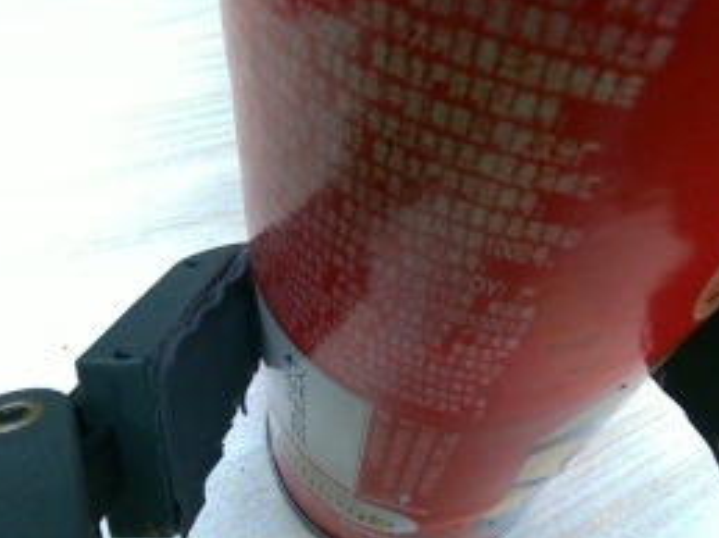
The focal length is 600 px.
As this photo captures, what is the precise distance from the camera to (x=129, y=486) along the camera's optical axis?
0.233ft

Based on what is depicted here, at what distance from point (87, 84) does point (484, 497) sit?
20.9cm

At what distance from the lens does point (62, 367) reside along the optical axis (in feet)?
0.526

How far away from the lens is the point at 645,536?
0.139 m

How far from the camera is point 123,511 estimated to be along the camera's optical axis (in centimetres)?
7.2

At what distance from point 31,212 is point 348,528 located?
0.140 meters

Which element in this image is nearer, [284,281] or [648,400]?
[284,281]

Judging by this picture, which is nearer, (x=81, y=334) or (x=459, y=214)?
(x=459, y=214)

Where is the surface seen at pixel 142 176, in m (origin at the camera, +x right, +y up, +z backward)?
(-0.071, 0.031, -0.203)

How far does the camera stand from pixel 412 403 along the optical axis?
0.215ft

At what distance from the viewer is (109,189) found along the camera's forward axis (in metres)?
0.199

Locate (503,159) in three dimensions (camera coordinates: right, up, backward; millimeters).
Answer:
(9, 7, -38)

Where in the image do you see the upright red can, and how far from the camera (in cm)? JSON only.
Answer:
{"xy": [489, 201], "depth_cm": 4.1}

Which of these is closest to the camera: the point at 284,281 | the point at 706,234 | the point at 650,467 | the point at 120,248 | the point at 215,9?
the point at 706,234

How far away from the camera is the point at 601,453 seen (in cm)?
15.2

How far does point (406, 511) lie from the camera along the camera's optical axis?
106 millimetres

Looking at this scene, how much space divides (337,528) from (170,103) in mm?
166

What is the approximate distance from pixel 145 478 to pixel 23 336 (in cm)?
11.5
